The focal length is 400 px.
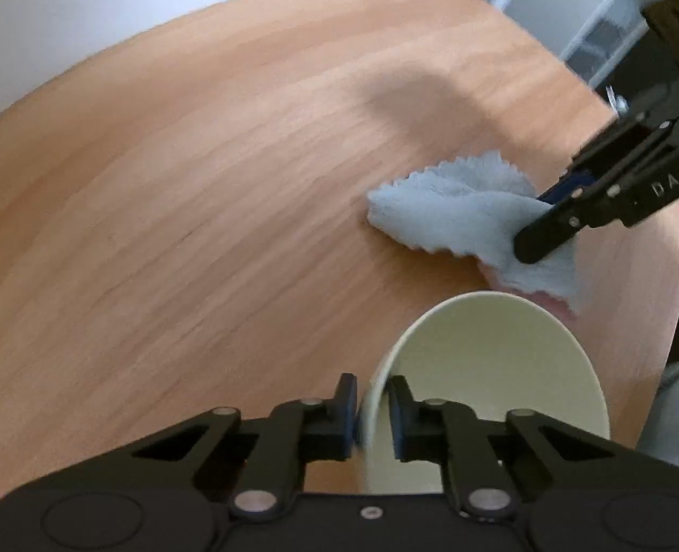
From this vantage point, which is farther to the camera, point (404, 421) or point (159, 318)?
point (159, 318)

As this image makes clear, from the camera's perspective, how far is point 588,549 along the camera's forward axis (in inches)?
1.52

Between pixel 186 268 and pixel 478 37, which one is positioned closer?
pixel 186 268

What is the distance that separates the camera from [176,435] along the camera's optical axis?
3.10 inches

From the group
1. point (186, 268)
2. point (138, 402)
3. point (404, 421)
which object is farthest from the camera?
point (186, 268)

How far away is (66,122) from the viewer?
0.653 ft

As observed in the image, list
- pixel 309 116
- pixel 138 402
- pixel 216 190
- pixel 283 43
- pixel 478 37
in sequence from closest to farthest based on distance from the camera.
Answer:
pixel 138 402 → pixel 216 190 → pixel 309 116 → pixel 283 43 → pixel 478 37

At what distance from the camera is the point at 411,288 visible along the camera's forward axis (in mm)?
199

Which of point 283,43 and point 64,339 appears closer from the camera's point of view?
point 64,339

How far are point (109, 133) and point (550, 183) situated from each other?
0.985 feet

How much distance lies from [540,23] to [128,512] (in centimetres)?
67.1

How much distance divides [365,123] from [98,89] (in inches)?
7.35

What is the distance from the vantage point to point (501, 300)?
0.146m

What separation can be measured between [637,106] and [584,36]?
1.201 ft

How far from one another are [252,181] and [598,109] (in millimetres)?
364

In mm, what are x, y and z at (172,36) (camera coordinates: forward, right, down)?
(247, -132, -183)

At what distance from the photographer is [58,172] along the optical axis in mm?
184

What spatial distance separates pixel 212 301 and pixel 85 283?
0.221ft

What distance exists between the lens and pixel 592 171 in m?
0.183

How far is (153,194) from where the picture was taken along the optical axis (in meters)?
0.191

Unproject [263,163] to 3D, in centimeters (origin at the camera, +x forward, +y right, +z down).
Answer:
(21.3, -4.3, -6.2)

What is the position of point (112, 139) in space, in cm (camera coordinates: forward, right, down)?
(20.0, -13.7, -8.1)

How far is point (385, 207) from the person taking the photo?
0.208 meters
